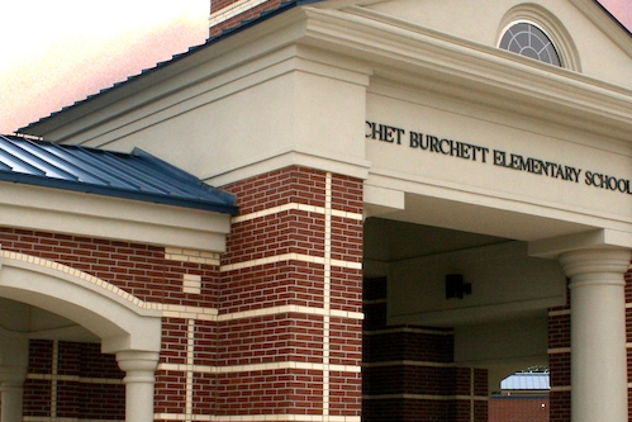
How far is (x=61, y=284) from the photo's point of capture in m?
14.7

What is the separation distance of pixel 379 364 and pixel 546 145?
7418mm

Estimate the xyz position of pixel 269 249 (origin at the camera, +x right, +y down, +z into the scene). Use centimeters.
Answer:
(-60, 49, 1534)

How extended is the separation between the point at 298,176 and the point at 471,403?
1054cm

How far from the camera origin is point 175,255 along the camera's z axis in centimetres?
1573

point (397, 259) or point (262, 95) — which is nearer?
point (262, 95)

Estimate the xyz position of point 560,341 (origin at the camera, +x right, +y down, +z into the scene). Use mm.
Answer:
(4231, 2256, 20353)

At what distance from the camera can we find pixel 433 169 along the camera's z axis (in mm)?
16807

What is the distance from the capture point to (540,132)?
1826cm

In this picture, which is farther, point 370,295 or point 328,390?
point 370,295

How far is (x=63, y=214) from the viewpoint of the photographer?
14681 millimetres

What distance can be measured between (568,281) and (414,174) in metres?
4.81

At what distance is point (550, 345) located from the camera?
67.4 ft

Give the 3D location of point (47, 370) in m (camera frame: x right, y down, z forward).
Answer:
(-4.14, 2.47, 18.38)

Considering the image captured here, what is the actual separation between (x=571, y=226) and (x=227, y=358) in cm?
626

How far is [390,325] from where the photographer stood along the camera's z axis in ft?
78.8

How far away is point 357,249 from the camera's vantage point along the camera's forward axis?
1570cm

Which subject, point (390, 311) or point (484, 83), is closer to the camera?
point (484, 83)

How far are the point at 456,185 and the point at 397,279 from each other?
7.25 m

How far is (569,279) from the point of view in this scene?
64.3 ft

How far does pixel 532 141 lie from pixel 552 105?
63 centimetres
